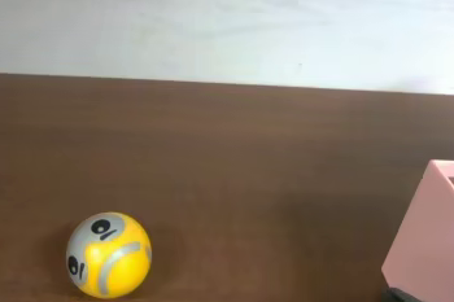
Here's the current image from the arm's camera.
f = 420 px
<question>I'd like to know the width of the yellow toy seen at (109, 246). Use m. Answer in a sentence.</question>
<answer>The yellow toy seen at (109, 246) is approximately 0.057 metres in width.</answer>
<question>Please tell me the depth of the yellow toy seen at (109, 246) as seen from the camera. Use m. Answer in a sentence.</question>
<answer>In this image, the depth of the yellow toy seen at (109, 246) is roughly 0.274 metres.</answer>
